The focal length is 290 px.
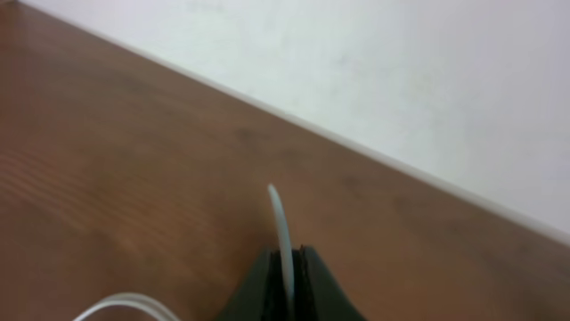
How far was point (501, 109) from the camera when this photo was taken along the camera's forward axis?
45.3 cm

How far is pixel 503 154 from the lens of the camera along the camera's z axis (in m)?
0.494

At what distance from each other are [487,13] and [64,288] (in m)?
0.584

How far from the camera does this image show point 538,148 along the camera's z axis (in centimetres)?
47.4

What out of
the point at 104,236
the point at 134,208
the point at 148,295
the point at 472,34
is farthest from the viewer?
the point at 472,34

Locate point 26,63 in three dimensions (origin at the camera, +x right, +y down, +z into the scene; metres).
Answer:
(-0.399, -0.149, 0.437)

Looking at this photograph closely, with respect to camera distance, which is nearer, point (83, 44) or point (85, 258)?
point (85, 258)

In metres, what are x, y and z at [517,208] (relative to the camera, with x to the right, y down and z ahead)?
(0.438, 0.089, 0.545)

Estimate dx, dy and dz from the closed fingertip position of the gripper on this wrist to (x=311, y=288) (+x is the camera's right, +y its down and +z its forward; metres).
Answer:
(0.007, -0.004, -0.027)

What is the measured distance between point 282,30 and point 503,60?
334 mm

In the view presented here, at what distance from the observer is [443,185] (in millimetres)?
556

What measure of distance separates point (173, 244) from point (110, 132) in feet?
0.641

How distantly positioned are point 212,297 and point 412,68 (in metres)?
0.426

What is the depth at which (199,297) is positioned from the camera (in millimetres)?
286

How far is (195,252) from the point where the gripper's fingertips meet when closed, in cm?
25.3

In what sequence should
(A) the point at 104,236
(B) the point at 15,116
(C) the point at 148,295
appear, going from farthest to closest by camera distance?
(B) the point at 15,116 → (A) the point at 104,236 → (C) the point at 148,295

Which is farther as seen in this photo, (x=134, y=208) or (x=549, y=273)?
(x=549, y=273)

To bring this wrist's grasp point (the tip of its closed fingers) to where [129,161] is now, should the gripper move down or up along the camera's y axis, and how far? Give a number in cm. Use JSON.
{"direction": "up", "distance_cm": 3.3}

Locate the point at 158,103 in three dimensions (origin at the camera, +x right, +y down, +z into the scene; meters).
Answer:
(-0.210, -0.094, 0.472)

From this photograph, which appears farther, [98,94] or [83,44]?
[83,44]

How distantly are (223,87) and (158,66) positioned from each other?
131 mm

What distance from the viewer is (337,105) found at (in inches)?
20.49

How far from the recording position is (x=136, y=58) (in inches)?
21.43

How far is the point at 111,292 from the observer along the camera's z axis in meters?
0.264

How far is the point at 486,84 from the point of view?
0.439 meters

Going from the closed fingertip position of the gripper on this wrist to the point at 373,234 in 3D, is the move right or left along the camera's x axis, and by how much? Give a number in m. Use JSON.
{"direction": "right", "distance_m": 0.128}

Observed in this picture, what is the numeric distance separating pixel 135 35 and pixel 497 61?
611 mm
